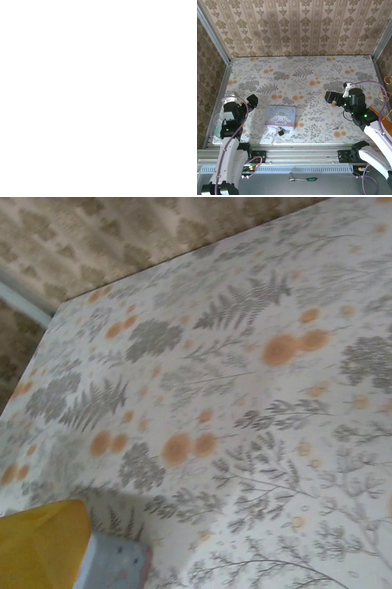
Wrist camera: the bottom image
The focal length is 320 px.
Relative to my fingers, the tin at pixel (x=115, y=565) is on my left.
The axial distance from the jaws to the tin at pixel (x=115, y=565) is 128 mm.
